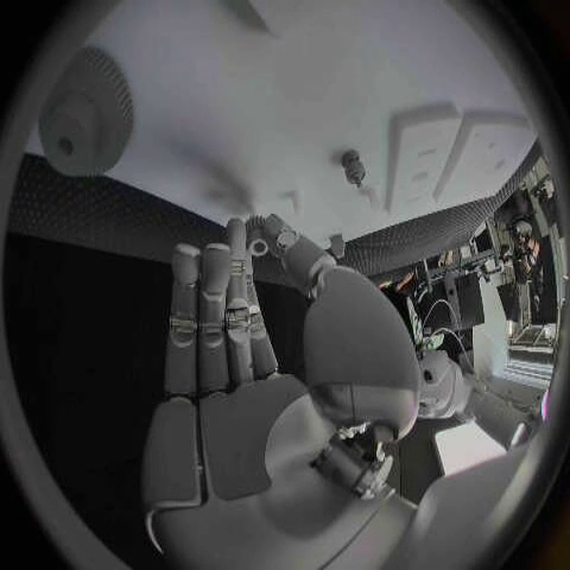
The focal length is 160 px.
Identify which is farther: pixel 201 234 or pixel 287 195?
pixel 201 234

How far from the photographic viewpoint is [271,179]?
0.111 m

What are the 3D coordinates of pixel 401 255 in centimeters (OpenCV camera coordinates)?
(35.0, -6.7, 38.1)

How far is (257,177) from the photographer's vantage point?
10.7cm

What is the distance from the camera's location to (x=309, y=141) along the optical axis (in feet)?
0.276

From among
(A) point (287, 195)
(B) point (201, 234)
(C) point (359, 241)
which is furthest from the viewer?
(C) point (359, 241)

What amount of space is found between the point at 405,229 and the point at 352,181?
0.218 m

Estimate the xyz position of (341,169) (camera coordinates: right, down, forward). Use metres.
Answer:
(0.047, -0.071, 0.106)

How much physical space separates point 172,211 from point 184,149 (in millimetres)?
65

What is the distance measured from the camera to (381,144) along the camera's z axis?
82 mm

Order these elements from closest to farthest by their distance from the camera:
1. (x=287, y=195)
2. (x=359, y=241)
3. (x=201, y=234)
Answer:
(x=287, y=195), (x=201, y=234), (x=359, y=241)

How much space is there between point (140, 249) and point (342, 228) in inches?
10.64

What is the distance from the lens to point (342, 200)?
0.142 meters

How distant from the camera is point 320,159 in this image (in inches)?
3.83

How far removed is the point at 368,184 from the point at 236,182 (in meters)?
0.114

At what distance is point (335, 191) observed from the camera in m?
0.130

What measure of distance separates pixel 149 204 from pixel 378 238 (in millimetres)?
328

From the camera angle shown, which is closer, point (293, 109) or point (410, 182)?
point (293, 109)

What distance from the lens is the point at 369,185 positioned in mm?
123

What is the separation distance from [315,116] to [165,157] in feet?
0.299

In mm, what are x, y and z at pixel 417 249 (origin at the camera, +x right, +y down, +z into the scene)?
(382, -78, 347)

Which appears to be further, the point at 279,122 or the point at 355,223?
the point at 355,223

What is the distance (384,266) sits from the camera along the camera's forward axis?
0.476 meters
